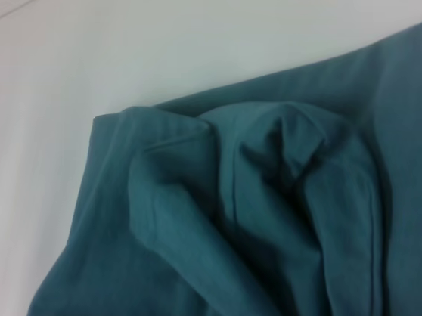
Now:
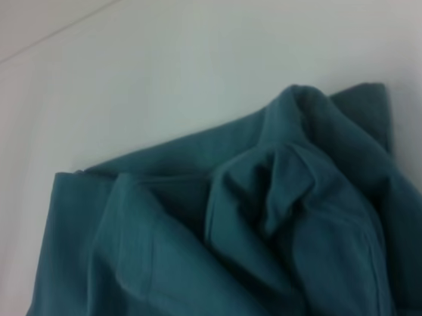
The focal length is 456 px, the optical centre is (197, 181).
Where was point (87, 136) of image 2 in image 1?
[152, 69]
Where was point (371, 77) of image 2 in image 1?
out of view
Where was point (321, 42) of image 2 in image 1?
out of view
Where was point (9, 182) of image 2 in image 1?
[64, 117]
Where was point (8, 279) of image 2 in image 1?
[66, 217]
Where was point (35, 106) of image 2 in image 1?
[91, 37]
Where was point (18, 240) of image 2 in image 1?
[76, 178]
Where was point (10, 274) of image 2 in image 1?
[68, 212]
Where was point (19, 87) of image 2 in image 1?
[73, 15]
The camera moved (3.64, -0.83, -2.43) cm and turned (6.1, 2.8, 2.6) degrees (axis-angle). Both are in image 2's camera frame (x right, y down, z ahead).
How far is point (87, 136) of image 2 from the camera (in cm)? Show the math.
Match in image 1: (152, 69)
Lens distortion: small
With the camera's turn undone = (152, 69) rotated by (-6.1, -2.8, -2.6) degrees = (127, 121)
Shift in x = 127 − 87 = 40 px
Pixels from centre = 127 − 197 = -70 px
Depth = (focal length × move right − pixels from centre × move ahead) ÷ shift = (456 × 3.64 − (-70) × (-2.43)) ÷ 40 = (1659.84 − 170.1) ÷ 40 = 1489.74 ÷ 40 = 37.2 cm
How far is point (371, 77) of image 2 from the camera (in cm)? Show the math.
Match in image 1: out of view, so can't triangulate
Depth by eye ≈ 23.3 cm
